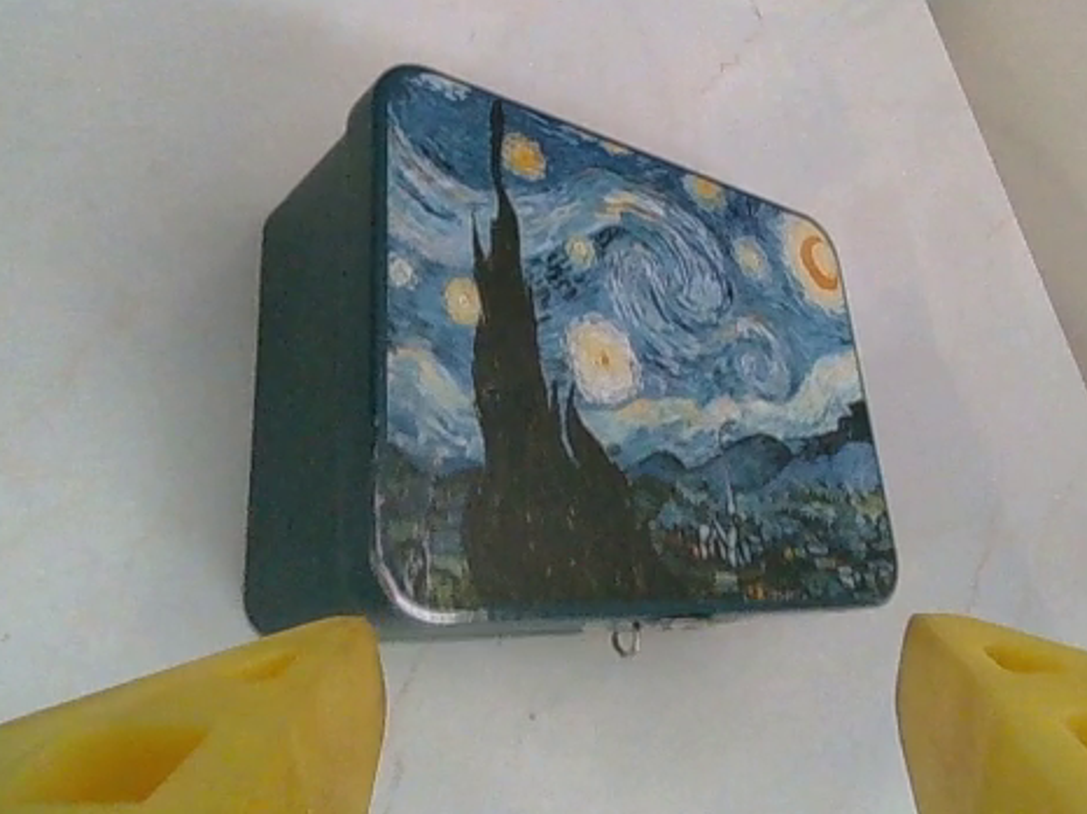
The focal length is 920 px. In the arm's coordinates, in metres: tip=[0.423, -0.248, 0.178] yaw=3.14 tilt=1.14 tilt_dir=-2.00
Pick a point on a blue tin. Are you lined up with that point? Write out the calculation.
Blue tin: pixel (602, 372)
Going straight down, the gripper lands at: (149, 760)
Offset right in the picture ≈ 0.062 m
Offset up in the picture ≈ 0.085 m
Picture right, in the arm's axes = (cos(yaw), sin(yaw)) = (cos(3.14), sin(3.14)) = (-1.000, 0.002)
Picture up, in the arm's axes = (-sin(yaw), cos(yaw)) = (-0.002, -1.000)
Move = offset right × picture right + offset up × picture up = 0.062 × (-1.000, 0.002) + 0.085 × (-0.002, -1.000) = (-0.062, -0.085) m
Target = tip + move = (0.423, -0.248) + (-0.062, -0.085) = (0.361, -0.333) m
Distance to move = √((-0.062)² + (-0.085)²) = 0.105 m
Lined up (within 0.02 m)? 0.105 ≥ 0.02, so no
